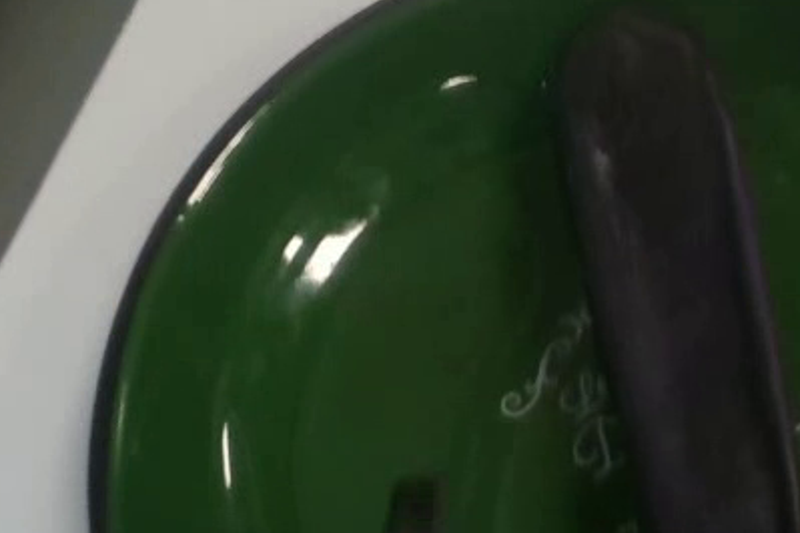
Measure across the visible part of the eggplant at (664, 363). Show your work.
True size ≈ 3.5 cm
Endpoints: (605, 375), (774, 342)
Apparent size = sqrt((774 - 605)^2 + (375 - 342)^2) = 172 px
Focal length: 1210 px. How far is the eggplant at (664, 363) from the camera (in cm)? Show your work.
Distance = focal length * true size / apparent size = 1210 * 3.5 / 172 = 24.6 cm
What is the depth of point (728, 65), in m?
0.285
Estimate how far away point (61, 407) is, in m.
0.281
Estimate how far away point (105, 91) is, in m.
0.314
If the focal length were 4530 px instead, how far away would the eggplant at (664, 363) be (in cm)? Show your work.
Distance = focal length * true size / apparent size = 4530 * 3.5 / 172 = 92.2 cm
